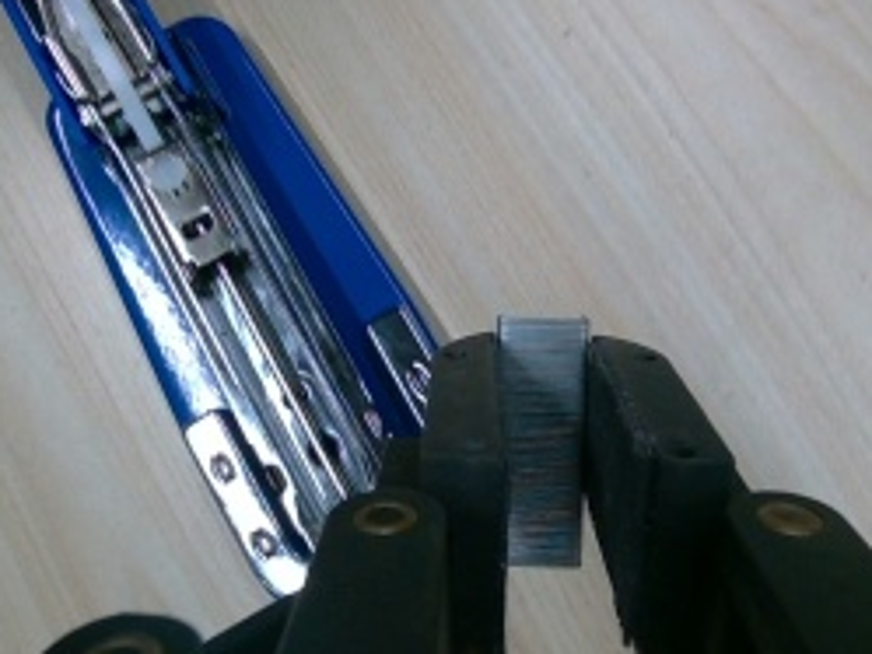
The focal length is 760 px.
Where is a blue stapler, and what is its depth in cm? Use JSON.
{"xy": [285, 340], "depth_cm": 14.9}
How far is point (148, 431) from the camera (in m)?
0.173
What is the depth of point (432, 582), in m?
0.062
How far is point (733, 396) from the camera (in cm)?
17.1
